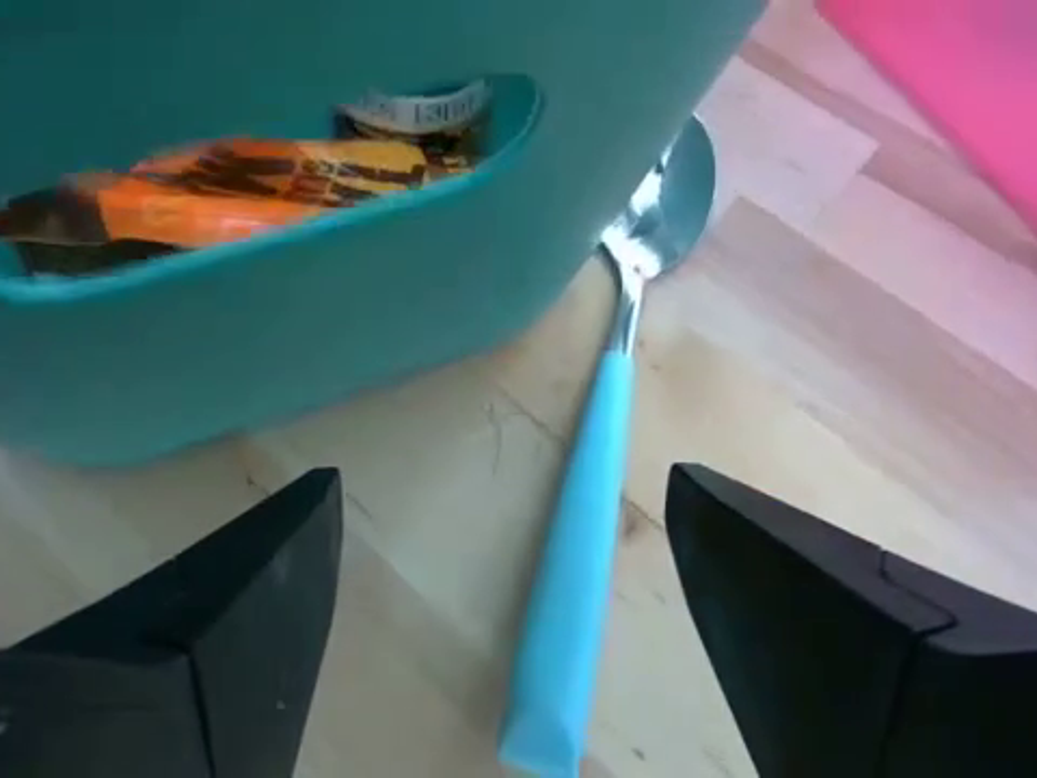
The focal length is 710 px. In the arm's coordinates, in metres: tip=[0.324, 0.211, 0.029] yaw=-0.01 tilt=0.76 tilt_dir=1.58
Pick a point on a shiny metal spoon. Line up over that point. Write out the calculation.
Shiny metal spoon: pixel (653, 234)
Spot straight below the gripper: (510, 554)
Error right in the image ≈ 0.038 m
Error up in the image ≈ 0.080 m
Image right, in the arm's axes = (cos(yaw), sin(yaw)) = (cos(-0.01), sin(-0.01)) = (1.000, -0.010)
Image up, in the arm's axes = (-sin(yaw), cos(yaw)) = (0.010, 1.000)
Move = error right · image right + error up · image up = 0.038 · (1.000, -0.010) + 0.080 · (0.010, 1.000) = (0.039, 0.080) m
Target = tip + move = (0.324, 0.211) + (0.039, 0.080) = (0.363, 0.291) m
Length of the move = √(0.039² + 0.080²) = 0.089 m
Already lined up (within 0.02 m)? 0.089 ≥ 0.02, so no
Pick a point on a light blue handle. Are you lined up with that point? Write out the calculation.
Light blue handle: pixel (567, 616)
Spot straight below the gripper: (510, 554)
Error right in the image ≈ 0.009 m
Error up in the image ≈ -0.013 m
Image right, in the arm's axes = (cos(yaw), sin(yaw)) = (cos(-0.01), sin(-0.01)) = (1.000, -0.010)
Image up, in the arm's axes = (-sin(yaw), cos(yaw)) = (0.010, 1.000)
Move = error right · image right + error up · image up = 0.009 · (1.000, -0.010) + (-0.013) · (0.010, 1.000) = (0.009, -0.013) m
Target = tip + move = (0.324, 0.211) + (0.009, -0.013) = (0.333, 0.198) m
Length of the move = √(0.009² + (-0.013)²) = 0.016 m
Lined up (within 0.02 m)? 0.016 < 0.02, so yes
